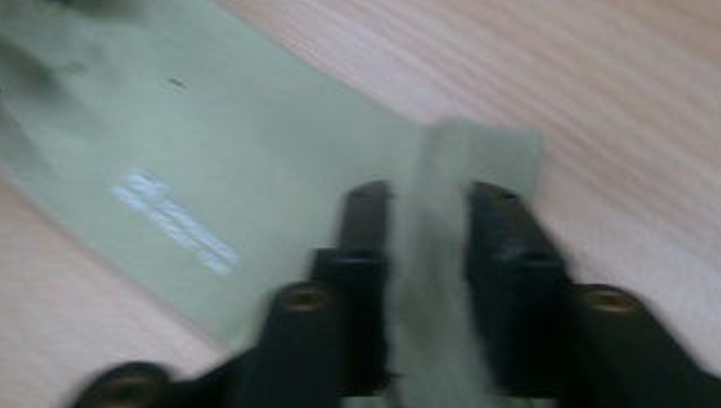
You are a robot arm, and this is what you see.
Query: How far is pixel (x=323, y=246) away from pixel (x=449, y=386) (cm)? Reply in plain English.
Result: Close to 4.1 cm.
Query: The sock at pixel (x=230, y=158) from pixel (x=73, y=71), distance (cm)? Reply in plain English.
Result: Around 5.9 cm, point to point.
Query: is pixel (x=158, y=145) further away than 9 cm from cam
Result: Yes.
Query: Identify the one closer to the camera: pixel (x=609, y=21) or pixel (x=449, y=386). Reply in plain English.
Result: That would be pixel (x=449, y=386).
Query: Does pixel (x=73, y=71) lie beyond 8 cm of the camera?
Result: Yes.
Query: Distance of the sock at pixel (x=230, y=158) from the lens (cm)? Reply in plain English.
Result: It's about 13.9 cm away.
Query: Please compute the straight-line distance between pixel (x=70, y=278) and pixel (x=609, y=21). (in cm) Reply in plain English.
Result: Straight line: 17.0 cm.
Query: does pixel (x=636, y=98) sit closer to the lens than pixel (x=323, y=246) does
Result: No.
